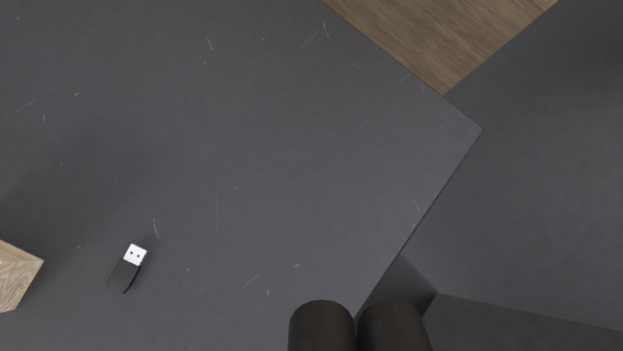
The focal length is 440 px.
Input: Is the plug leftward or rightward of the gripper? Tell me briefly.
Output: Left for the plug.
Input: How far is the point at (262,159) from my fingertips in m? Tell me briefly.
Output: About 0.256 m.
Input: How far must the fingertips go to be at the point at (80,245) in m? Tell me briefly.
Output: Around 0.280 m to the point at (80,245).
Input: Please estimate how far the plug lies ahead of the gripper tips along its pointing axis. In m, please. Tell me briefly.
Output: It's 0.188 m.
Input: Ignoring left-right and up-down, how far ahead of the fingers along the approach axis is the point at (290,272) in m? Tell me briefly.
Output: 0.205 m forward.
